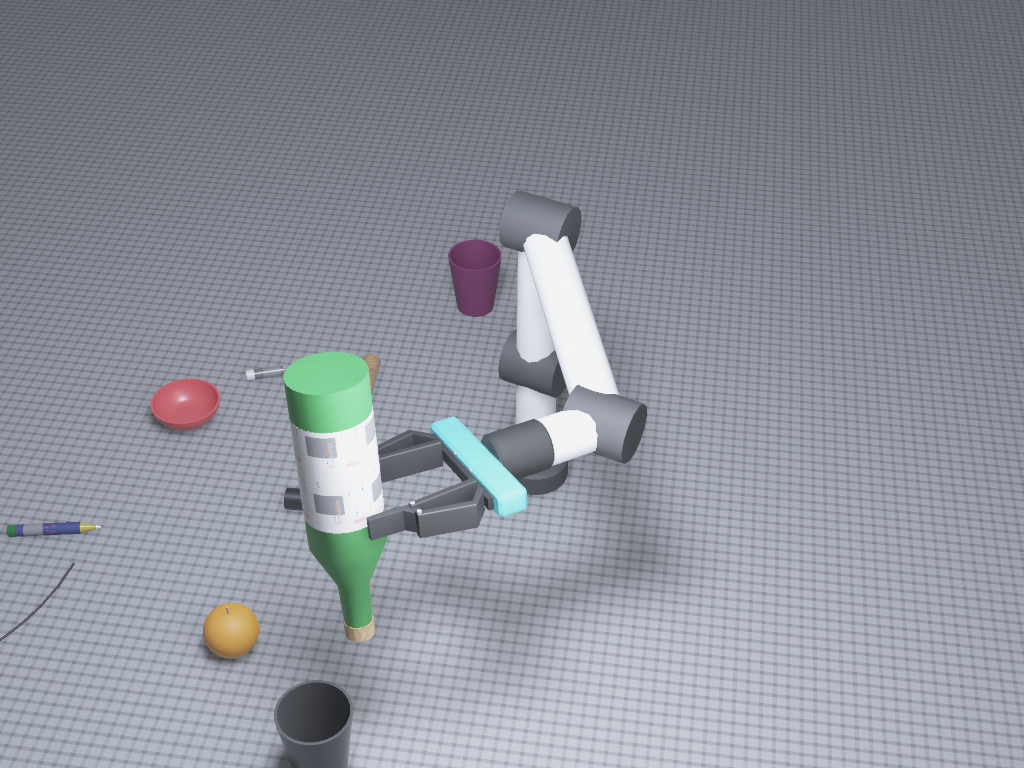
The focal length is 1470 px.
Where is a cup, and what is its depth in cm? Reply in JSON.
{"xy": [315, 722], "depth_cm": 152.5}
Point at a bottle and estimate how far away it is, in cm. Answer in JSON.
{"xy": [338, 475], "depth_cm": 132.6}
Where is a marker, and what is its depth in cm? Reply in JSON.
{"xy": [49, 529], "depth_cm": 176.7}
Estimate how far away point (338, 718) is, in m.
1.513
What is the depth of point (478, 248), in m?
2.099
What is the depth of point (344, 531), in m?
1.358
